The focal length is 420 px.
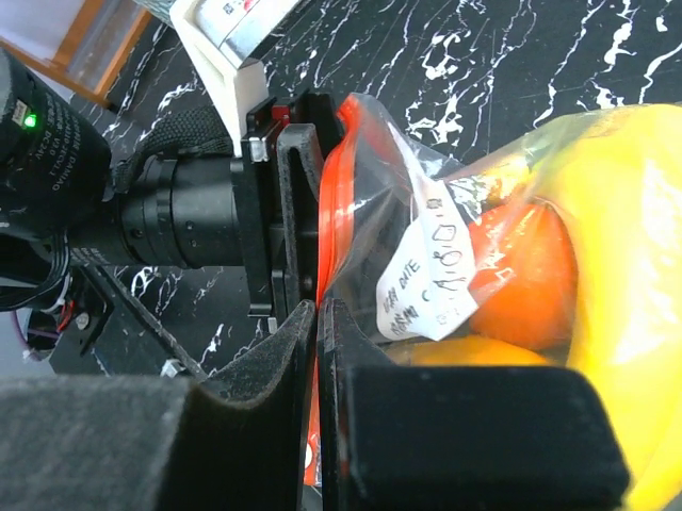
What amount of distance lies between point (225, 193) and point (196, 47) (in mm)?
59

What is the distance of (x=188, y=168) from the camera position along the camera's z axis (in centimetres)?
18.8

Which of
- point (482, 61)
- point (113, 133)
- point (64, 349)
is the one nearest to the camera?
point (482, 61)

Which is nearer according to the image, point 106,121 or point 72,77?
point 106,121

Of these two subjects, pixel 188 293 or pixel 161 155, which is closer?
pixel 161 155

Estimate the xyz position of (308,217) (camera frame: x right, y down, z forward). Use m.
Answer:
(-0.013, -0.016, 0.166)

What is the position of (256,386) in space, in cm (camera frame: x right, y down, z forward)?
(-1.5, 2.2, 7.4)

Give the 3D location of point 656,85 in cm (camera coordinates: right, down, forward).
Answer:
(18.9, -10.4, 24.9)

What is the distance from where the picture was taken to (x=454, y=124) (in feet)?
1.013

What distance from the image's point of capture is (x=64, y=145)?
5.65 inches

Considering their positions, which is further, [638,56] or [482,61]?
[482,61]

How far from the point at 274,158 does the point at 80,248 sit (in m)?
0.104

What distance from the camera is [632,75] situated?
257 millimetres

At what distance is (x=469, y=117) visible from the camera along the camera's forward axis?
11.97 inches

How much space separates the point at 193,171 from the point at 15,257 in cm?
9.9

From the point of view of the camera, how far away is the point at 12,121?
12.4 cm

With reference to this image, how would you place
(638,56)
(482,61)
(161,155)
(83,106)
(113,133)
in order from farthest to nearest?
(83,106)
(113,133)
(482,61)
(638,56)
(161,155)

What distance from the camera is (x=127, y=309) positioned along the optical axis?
447mm

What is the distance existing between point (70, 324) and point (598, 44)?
22.57 inches

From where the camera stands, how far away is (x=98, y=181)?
16.8 centimetres

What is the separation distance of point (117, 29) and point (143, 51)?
0.086 meters

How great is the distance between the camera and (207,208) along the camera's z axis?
183mm

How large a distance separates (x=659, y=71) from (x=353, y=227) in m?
0.236
